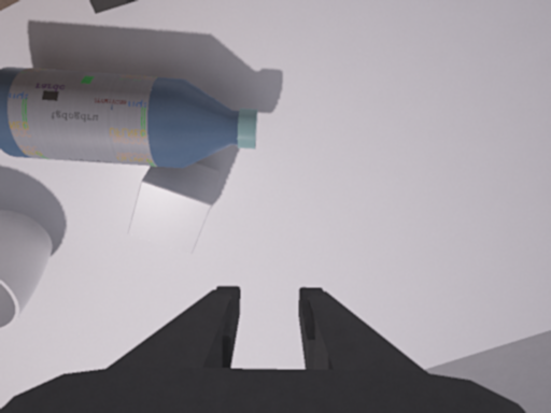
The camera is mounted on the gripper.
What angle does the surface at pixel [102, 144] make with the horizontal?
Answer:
10°
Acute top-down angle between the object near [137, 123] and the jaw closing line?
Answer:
3°
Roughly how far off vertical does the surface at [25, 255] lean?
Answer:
7°
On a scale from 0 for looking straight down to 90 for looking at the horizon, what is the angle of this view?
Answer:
33°
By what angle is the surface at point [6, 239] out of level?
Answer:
83°
